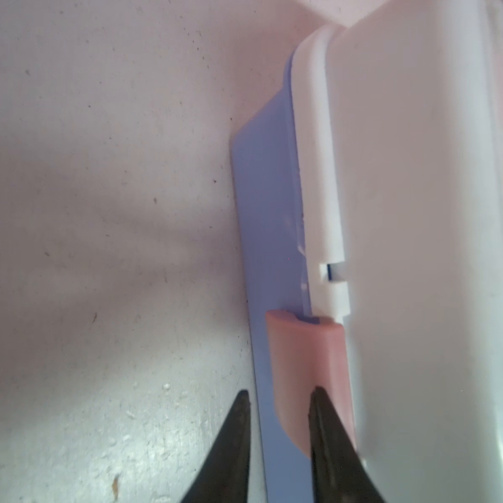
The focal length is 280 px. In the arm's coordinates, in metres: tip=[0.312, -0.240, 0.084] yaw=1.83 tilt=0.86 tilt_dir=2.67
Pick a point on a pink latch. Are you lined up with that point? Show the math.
Pink latch: pixel (304, 362)
Going straight down, the gripper lands at: (193, 363)
Gap right in the image ≈ 0.010 m
Gap up in the image ≈ 0.013 m
Image right, in the arm's axes = (cos(yaw), sin(yaw)) = (cos(1.83), sin(1.83)) = (-0.256, 0.967)
Image up, in the arm's axes = (-sin(yaw), cos(yaw)) = (-0.967, -0.256)
Move = gap right * image right + gap up * image up = 0.010 * (-0.256, 0.967) + 0.013 * (-0.967, -0.256) = (-0.015, 0.006) m
New position = tip + move = (0.312, -0.240) + (-0.015, 0.006) = (0.297, -0.234) m
Distance to move = sqrt((-0.015)^2 + 0.006^2) = 0.016 m
Lined up (within 0.02 m)? 0.016 < 0.02, so yes
